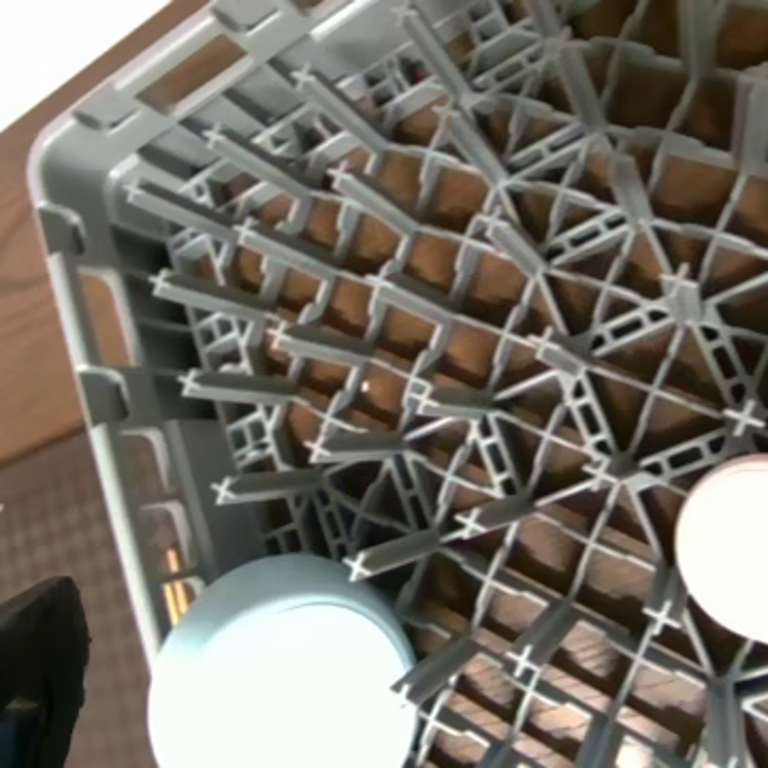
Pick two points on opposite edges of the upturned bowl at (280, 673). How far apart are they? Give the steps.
Actual size ≈ 11.1 cm
Edge pixels: (154, 660), (412, 660)
Size in the image = 412 - 154 = 258 px
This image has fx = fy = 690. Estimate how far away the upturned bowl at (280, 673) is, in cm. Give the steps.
Distance from the camera = focal length · actual size / size in the image = 690 · 11.1 / 258 = 29.7 cm
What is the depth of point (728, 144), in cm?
32.4
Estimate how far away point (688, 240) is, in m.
0.32
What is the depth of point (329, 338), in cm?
33.7
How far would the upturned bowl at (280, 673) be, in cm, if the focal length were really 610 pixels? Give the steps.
Distance from the camera = focal length · actual size / size in the image = 610 · 11.1 / 258 = 26.2 cm
